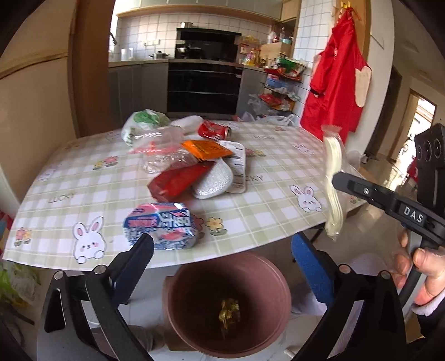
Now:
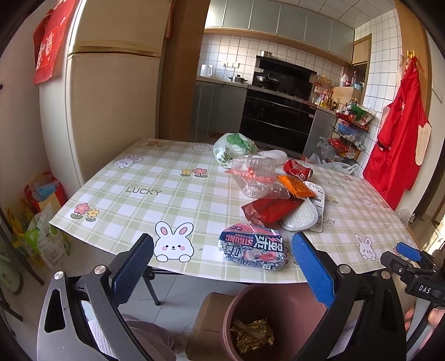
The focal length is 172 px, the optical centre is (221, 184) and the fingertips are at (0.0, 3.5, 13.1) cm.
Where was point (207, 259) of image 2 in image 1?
[118, 250]
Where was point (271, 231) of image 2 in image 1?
[175, 205]
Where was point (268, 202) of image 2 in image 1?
[170, 174]
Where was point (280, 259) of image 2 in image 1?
[188, 235]
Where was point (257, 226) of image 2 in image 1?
[160, 203]
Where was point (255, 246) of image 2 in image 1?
[160, 225]
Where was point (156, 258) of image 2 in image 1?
[77, 261]
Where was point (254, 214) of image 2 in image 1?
[157, 191]
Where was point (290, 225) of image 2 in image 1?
[202, 192]
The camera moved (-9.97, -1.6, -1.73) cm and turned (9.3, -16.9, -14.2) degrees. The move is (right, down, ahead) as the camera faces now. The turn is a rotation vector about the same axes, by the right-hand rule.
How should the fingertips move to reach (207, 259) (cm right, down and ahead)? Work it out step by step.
Same point in image 1: (118, 250)
Lens distortion: too large to triangulate
Depth by eye: about 27.0 cm
Right of the camera: about -2.4 cm
Down from the camera: about 12.6 cm
Offset = (right, down, depth) - fingertips = (-2.4, 12.6, 27.0) - (0.0, 3.5, 13.1) = (-2.4, 9.1, 13.9) cm
Would the fingertips close on that exact spot? no
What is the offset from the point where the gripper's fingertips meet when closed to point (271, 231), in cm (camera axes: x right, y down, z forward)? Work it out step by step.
Same point in image 1: (175, 205)
Lens distortion: too large to triangulate
Depth by eye: about 30.0 cm
Right of the camera: about 9.4 cm
Down from the camera: about 8.7 cm
Offset = (right, down, depth) - fingertips = (9.4, 8.7, 30.0) - (0.0, 3.5, 13.1) = (9.4, 5.2, 16.9) cm
Would the fingertips close on that exact spot? no
